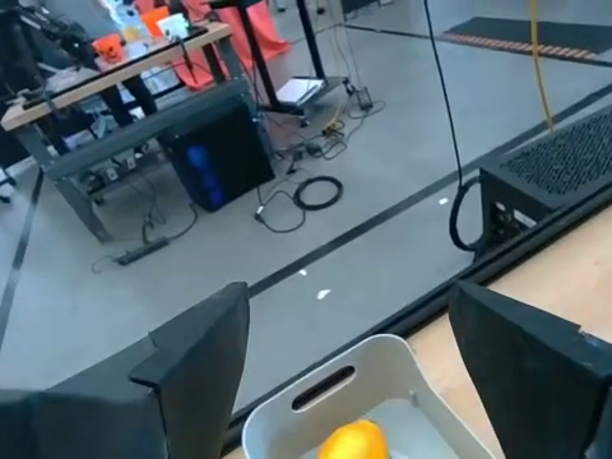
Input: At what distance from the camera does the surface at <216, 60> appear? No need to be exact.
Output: 2.5 m
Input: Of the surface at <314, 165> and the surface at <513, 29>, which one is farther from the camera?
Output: The surface at <513, 29>
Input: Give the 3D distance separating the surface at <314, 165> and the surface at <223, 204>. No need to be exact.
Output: 0.6 m
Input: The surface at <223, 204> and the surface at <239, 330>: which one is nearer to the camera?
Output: The surface at <239, 330>
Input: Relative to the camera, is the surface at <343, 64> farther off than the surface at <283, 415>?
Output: Yes
